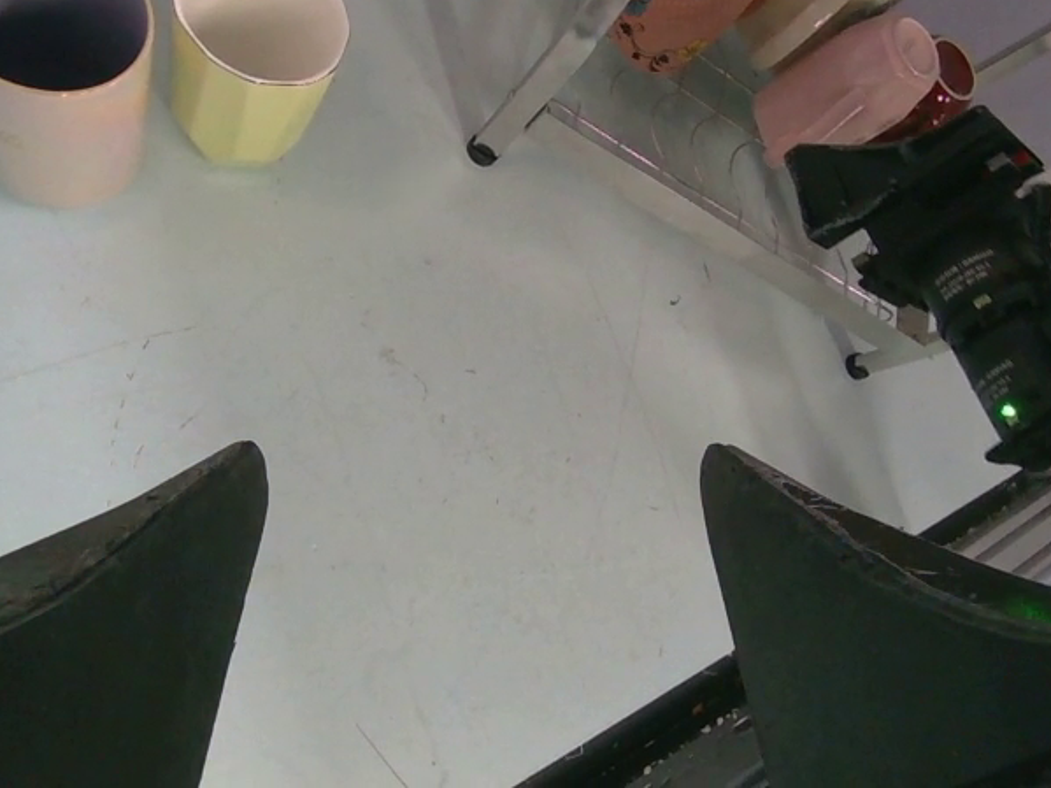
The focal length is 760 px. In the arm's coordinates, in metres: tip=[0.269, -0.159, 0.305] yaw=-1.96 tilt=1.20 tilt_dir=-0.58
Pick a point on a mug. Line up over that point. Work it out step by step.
Mug: at (37, 11)
Going straight down, the gripper lands at: (249, 541)
Error right in the image ≈ -0.129 m
Error up in the image ≈ 0.241 m
Image right, in the arm's axes = (cos(yaw), sin(yaw)) = (cos(-1.96), sin(-1.96)) = (-0.379, -0.925)
Image up, in the arm's axes = (-sin(yaw), cos(yaw)) = (0.925, -0.379)
Move = error right × image right + error up × image up = -0.129 × (-0.379, -0.925) + 0.241 × (0.925, -0.379) = (0.272, 0.028) m
Target = tip + move = (0.269, -0.159) + (0.272, 0.028) = (0.541, -0.131) m
Distance to move = √(0.272² + 0.028²) = 0.273 m
Lined up to begin with (within 0.02 m)? 0.273 ≥ 0.02, so no
